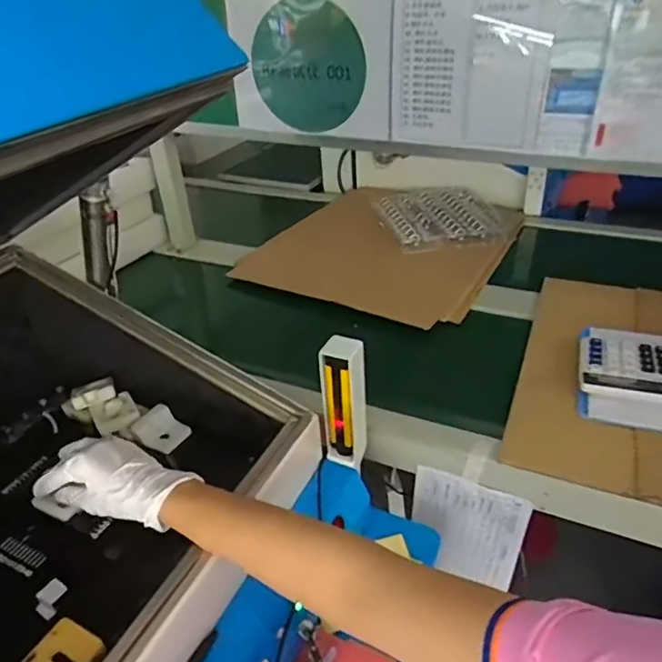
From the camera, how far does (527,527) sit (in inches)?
26.50

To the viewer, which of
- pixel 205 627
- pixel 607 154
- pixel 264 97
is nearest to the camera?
pixel 205 627

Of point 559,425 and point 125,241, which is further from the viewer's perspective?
point 125,241

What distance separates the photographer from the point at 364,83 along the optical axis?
2.651 ft

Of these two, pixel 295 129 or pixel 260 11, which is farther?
pixel 295 129

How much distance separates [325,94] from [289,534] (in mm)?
667

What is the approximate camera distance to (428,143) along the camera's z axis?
2.653ft

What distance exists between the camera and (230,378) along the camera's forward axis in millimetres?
642

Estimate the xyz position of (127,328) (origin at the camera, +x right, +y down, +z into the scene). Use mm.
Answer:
(-241, -3, 652)

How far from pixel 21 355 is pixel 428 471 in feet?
1.777

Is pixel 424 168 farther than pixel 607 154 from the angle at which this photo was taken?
Yes

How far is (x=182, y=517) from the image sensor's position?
0.485 meters

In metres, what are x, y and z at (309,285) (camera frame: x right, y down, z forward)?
(-0.040, -0.087, 1.041)

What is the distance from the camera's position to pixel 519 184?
3.726 ft

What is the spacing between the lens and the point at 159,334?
2.168 ft

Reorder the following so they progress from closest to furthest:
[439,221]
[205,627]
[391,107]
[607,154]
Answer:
[205,627] < [607,154] < [391,107] < [439,221]

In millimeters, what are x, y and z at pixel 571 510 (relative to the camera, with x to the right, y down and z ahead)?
(276, 206, 630)

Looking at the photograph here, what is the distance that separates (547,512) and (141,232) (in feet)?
3.054

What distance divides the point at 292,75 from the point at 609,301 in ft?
1.947

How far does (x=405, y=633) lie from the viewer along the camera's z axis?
1.158ft

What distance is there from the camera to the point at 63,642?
0.454 metres

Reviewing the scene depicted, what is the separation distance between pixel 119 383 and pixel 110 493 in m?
0.204

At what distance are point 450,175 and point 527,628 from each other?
1090 millimetres
